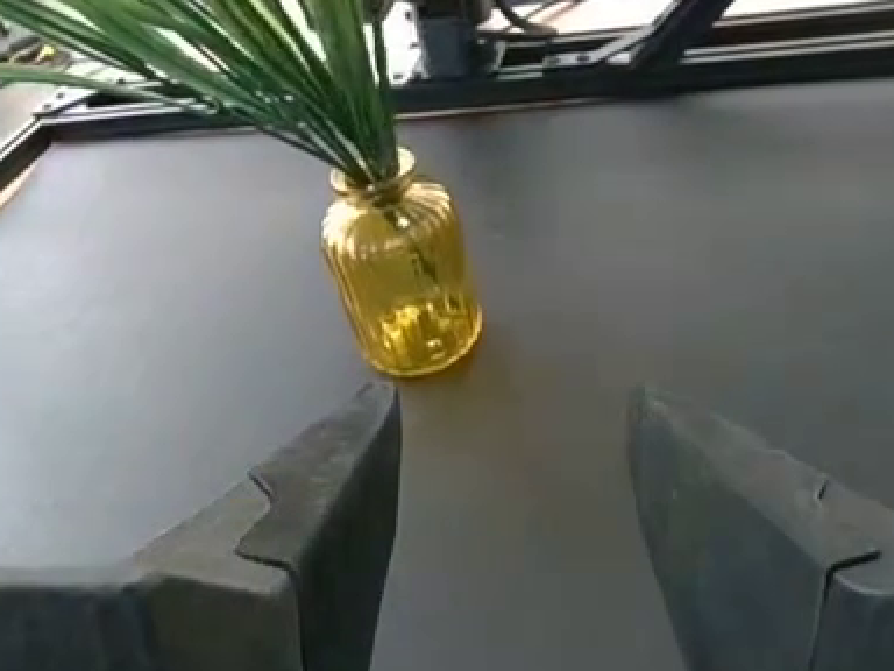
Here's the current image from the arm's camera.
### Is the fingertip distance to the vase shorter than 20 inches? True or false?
true

